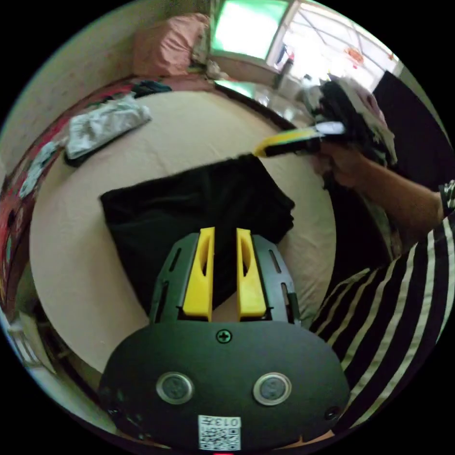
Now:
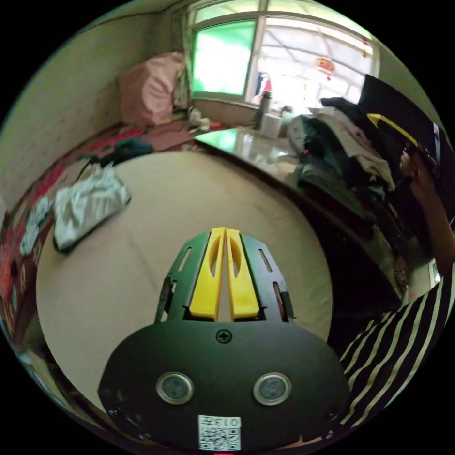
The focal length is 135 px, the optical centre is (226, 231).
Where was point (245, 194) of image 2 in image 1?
[263, 130]
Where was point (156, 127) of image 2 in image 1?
[171, 77]
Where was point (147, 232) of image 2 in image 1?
[168, 140]
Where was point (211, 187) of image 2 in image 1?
[231, 119]
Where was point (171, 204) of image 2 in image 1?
[193, 124]
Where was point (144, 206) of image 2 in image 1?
[165, 124]
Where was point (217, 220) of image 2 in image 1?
[237, 141]
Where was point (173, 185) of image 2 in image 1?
[194, 112]
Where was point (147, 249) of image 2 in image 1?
[168, 152]
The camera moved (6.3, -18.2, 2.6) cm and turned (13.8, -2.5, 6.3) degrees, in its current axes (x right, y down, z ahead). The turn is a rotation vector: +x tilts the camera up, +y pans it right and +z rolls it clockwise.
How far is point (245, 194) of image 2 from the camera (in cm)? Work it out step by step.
In image 1: (263, 130)
Lens distortion: too large to triangulate
Depth by eye ~ 55.6 cm
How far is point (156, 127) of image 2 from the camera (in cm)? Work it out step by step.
In image 1: (171, 77)
Lens distortion: too large to triangulate
Depth by eye ~ 122.0 cm
